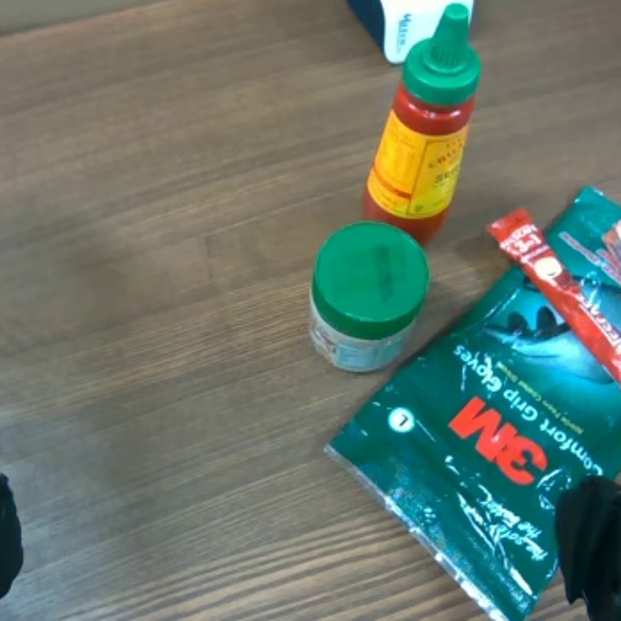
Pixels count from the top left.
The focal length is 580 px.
Input: Supposing the image were spun a quarter turn four times, would the green pouch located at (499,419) lie to the right or left of the green lid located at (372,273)?
(A) left
(B) right
Output: B
Input: Should a rope on the green pouch be pulled leftwards to centre it in the frame?
(A) yes
(B) no
Output: A
Input: Would the green pouch have a smaller row number than the bottle located at (411,178) in an image array where row 0 is the top?
(A) yes
(B) no
Output: B
